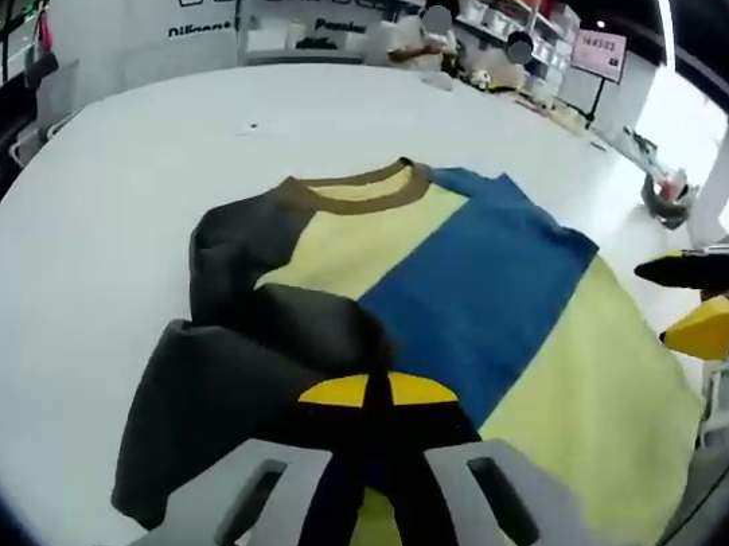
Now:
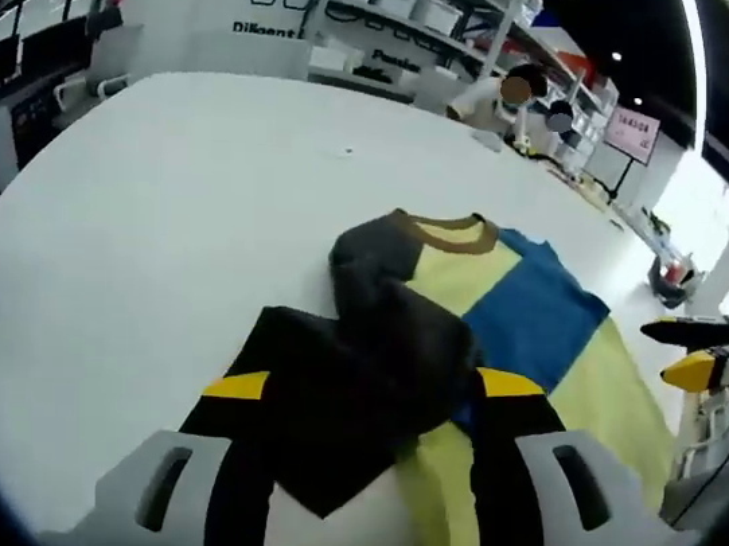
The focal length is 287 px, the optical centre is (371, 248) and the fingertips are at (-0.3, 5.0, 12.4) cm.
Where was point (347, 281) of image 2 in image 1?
[203, 274]
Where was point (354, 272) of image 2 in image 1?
[206, 262]
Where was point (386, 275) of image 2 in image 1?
[248, 264]
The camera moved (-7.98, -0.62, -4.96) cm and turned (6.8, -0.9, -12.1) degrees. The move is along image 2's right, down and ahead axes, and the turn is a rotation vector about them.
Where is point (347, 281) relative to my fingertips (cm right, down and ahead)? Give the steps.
In image 1: (203, 274)
Lens distortion: too large to triangulate
Depth ≈ 17.0 cm
Right of the camera = (x - centre x) · depth / focal length = (347 - 371) · 17.0 / 287 = -1.4 cm
Down from the camera = (y - centre y) · depth / focal length = (281 - 248) · 17.0 / 287 = 2.0 cm
Offset = (right, down, depth) - fingertips = (-1.4, 2.0, 17.0) - (-0.3, 5.0, 12.4) = (-1.1, -3.0, 4.6) cm
Is that point where the fingertips would close? no
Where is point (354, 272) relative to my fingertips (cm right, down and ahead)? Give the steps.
In image 1: (206, 262)
Lens distortion: too large to triangulate
Depth ≈ 17.4 cm
Right of the camera = (x - centre x) · depth / focal length = (354 - 371) · 17.4 / 287 = -1.0 cm
Down from the camera = (y - centre y) · depth / focal length = (272 - 248) · 17.4 / 287 = 1.5 cm
Offset = (right, down, depth) - fingertips = (-1.0, 1.5, 17.4) - (-0.3, 5.0, 12.4) = (-0.7, -3.5, 5.0) cm
Is that point where the fingertips would close? no
